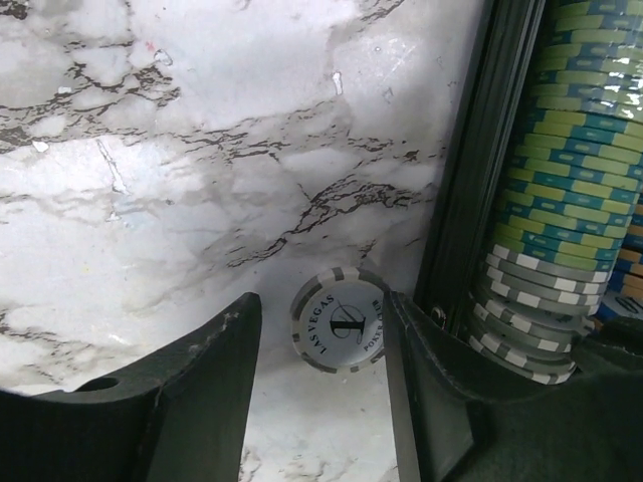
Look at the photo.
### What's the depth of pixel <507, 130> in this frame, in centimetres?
about 11.6 cm

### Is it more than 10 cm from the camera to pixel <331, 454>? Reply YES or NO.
YES

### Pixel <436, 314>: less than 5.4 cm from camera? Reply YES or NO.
NO

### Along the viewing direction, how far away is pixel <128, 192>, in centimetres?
about 13.7 cm

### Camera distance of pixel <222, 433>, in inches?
about 3.9 in

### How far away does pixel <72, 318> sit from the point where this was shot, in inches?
about 5.7 in

